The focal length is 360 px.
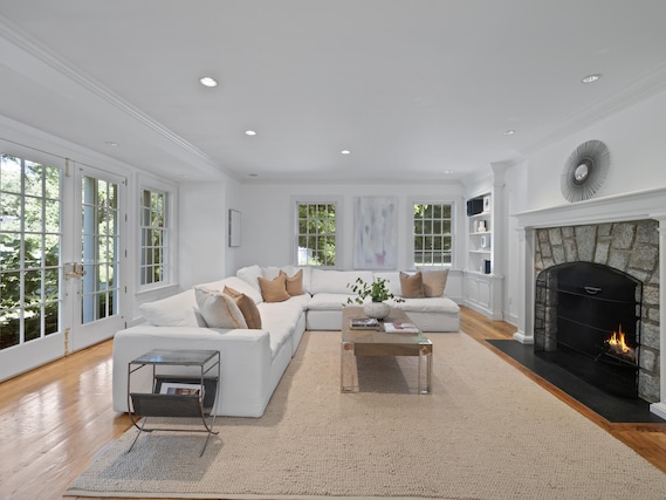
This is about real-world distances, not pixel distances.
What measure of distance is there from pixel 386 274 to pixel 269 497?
174 inches

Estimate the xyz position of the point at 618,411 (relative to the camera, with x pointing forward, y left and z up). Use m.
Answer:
(2.58, -2.09, -1.18)

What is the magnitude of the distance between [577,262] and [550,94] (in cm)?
163

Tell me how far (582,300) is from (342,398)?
2644 millimetres

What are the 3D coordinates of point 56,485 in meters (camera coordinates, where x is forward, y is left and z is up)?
(1.81, 1.39, -1.19)

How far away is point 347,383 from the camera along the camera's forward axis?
3.09 metres

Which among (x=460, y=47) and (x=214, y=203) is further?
(x=214, y=203)

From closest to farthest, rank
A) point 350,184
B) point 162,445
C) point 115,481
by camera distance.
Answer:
point 115,481, point 162,445, point 350,184

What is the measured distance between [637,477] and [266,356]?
7.35 ft

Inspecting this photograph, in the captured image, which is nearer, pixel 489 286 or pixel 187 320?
pixel 187 320

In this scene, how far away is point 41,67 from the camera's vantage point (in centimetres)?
242

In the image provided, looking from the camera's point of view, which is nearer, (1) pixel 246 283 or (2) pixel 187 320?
(2) pixel 187 320

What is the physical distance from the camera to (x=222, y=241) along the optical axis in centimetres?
593

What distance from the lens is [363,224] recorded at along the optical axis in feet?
23.0

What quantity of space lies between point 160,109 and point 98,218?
69.6 inches

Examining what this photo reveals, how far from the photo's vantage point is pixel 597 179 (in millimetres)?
3224

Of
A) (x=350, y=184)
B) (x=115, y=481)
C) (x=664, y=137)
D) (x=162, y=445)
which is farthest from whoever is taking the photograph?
(x=350, y=184)

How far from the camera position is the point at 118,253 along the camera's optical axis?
471cm

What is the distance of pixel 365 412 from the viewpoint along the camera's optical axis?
2.55m

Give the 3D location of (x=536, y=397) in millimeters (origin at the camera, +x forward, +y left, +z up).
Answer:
(2823, -1630, -1180)

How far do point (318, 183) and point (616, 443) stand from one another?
584 cm

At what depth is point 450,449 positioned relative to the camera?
2.09 metres

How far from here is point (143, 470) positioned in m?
1.90
